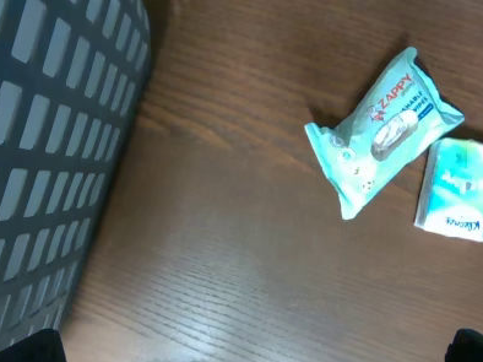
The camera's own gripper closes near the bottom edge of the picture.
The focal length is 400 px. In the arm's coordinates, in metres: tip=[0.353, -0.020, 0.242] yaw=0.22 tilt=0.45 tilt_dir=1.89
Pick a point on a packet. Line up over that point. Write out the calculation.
Packet: at (402, 117)
Going straight down, the gripper lands at: (265, 249)
Gap right in the picture ≈ 0.102 m
Gap up in the picture ≈ 0.104 m
Picture right, in the arm's axes = (cos(yaw), sin(yaw)) = (cos(0.22), sin(0.22)) = (0.976, 0.218)
Picture up, in the arm's axes = (-sin(yaw), cos(yaw)) = (-0.218, 0.976)
Move = gap right · picture right + gap up · picture up = 0.102 · (0.976, 0.218) + 0.104 · (-0.218, 0.976) = (0.077, 0.124) m
New position = tip + move = (0.353, -0.020) + (0.077, 0.124) = (0.430, 0.104) m
Distance to move = √(0.077² + 0.124²) = 0.146 m
Already lined up (within 0.02 m)? 0.146 ≥ 0.02, so no
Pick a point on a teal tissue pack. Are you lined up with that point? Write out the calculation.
Teal tissue pack: at (465, 166)
Going straight down, the gripper lands at: (265, 249)
Gap right in the picture ≈ 0.153 m
Gap up in the picture ≈ 0.069 m
Picture right, in the arm's axes = (cos(yaw), sin(yaw)) = (cos(0.22), sin(0.22)) = (0.976, 0.218)
Picture up, in the arm's axes = (-sin(yaw), cos(yaw)) = (-0.218, 0.976)
Move = gap right · picture right + gap up · picture up = 0.153 · (0.976, 0.218) + 0.069 · (-0.218, 0.976) = (0.134, 0.101) m
New position = tip + move = (0.353, -0.020) + (0.134, 0.101) = (0.487, 0.081) m
Distance to move = √(0.134² + 0.101²) = 0.168 m
Lined up (within 0.02 m)? 0.168 ≥ 0.02, so no
